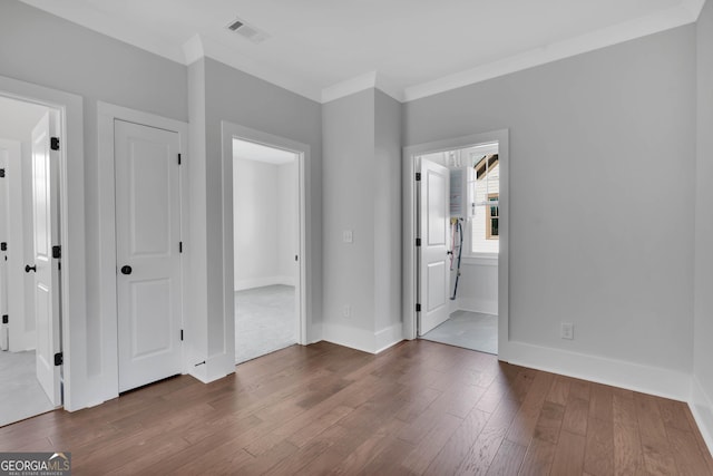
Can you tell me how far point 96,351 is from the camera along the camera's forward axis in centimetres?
247

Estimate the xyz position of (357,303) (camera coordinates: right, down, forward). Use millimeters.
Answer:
(6, 659, 3602)

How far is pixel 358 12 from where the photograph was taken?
8.13 ft

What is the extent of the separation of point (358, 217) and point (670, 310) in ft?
8.28

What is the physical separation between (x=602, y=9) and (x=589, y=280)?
6.31ft

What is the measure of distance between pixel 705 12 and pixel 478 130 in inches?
61.2

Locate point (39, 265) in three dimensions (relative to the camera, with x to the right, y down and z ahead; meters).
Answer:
(-2.34, 0.21, 2.65)

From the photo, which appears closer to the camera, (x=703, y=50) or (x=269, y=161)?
(x=703, y=50)

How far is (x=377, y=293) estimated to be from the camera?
11.5 feet

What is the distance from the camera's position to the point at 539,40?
283 cm

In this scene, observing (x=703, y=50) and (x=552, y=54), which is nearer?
(x=703, y=50)

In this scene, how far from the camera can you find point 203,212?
9.34 ft

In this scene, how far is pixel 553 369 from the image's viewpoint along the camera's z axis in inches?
116

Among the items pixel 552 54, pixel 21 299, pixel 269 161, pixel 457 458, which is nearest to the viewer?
pixel 457 458

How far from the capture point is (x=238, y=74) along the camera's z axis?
10.0ft

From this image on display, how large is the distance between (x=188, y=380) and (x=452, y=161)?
422cm

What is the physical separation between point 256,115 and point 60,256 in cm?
182

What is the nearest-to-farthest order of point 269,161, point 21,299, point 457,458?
point 457,458
point 21,299
point 269,161

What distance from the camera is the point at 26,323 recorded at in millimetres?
3488

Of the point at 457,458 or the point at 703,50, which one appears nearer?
the point at 457,458

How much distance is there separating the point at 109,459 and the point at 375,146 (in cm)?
297

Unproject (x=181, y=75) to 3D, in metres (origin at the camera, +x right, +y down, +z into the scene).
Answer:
(-1.41, -1.31, 2.88)

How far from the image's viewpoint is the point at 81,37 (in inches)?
93.3
